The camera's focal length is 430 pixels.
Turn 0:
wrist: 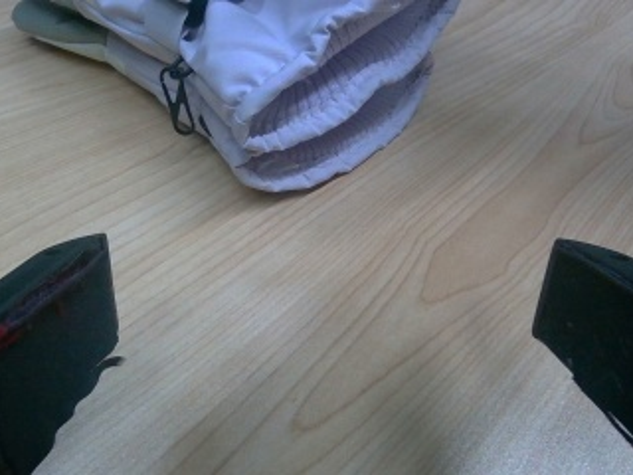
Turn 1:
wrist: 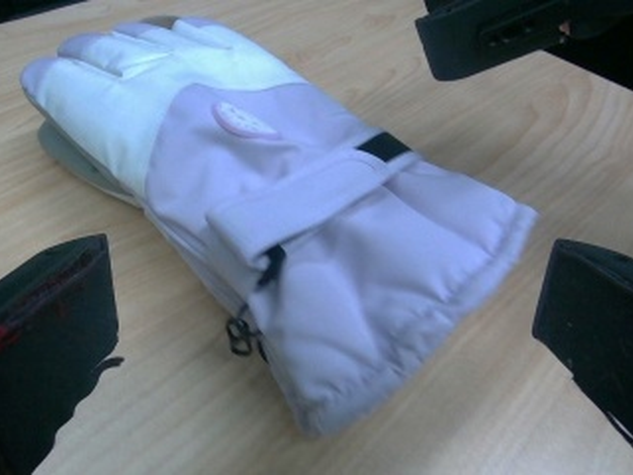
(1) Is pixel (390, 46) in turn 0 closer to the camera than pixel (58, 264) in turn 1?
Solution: No.
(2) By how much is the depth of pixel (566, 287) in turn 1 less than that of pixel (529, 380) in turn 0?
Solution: 46 millimeters.
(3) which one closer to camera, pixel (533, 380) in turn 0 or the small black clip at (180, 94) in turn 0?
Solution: Pixel (533, 380) in turn 0.
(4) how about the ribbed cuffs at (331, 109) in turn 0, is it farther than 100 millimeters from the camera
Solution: Yes.
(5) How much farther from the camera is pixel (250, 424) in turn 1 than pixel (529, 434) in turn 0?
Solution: 52 millimeters.
